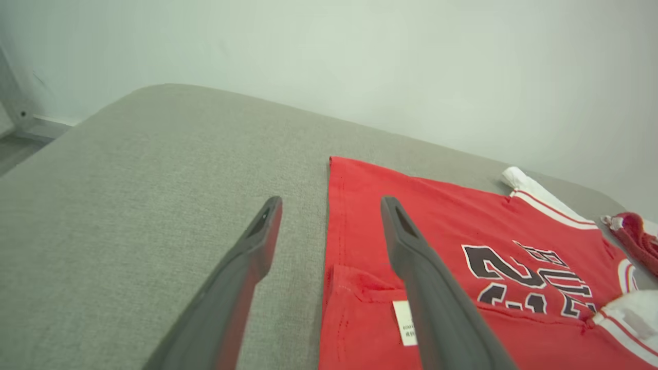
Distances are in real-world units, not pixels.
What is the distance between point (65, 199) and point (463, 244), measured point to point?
About 366 mm apart.
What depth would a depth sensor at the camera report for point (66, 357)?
I'd estimate 131 mm.
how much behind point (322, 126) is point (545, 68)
Estimated 141 mm.
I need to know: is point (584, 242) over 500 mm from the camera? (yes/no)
No.
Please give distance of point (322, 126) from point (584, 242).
Around 390 mm, point to point.
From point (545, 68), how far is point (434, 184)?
Just about 473 mm.
